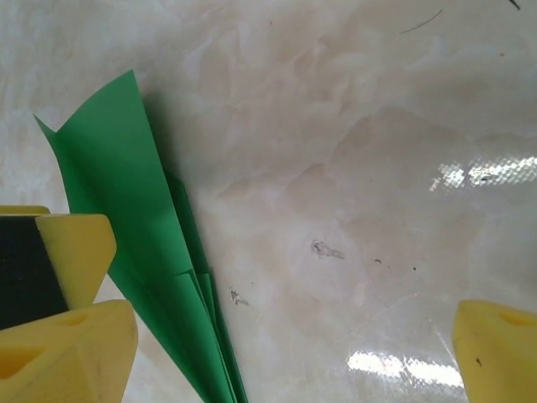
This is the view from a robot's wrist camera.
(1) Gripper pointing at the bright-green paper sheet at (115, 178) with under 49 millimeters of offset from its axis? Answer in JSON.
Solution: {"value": false}
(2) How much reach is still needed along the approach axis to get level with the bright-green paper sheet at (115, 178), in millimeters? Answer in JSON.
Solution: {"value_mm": 104}
